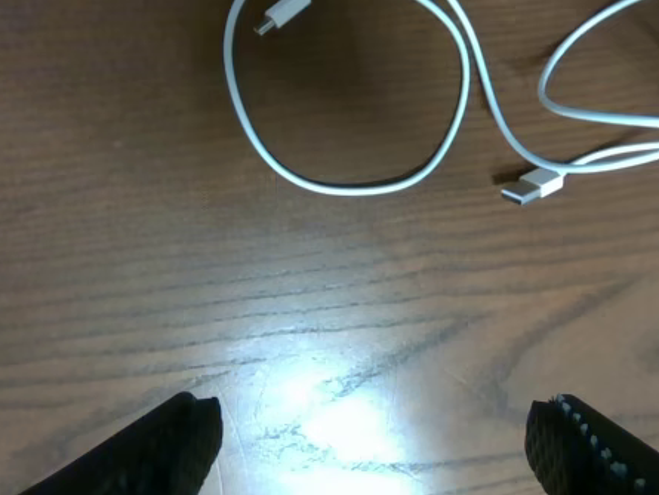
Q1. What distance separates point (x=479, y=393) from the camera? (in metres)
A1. It's about 0.222m away.

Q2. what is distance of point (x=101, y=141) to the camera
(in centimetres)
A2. That's 18.9cm.

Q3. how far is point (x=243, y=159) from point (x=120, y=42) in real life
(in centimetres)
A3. I get 6.0cm.

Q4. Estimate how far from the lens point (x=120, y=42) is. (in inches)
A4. 7.3in.

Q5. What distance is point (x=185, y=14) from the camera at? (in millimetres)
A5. About 186mm.

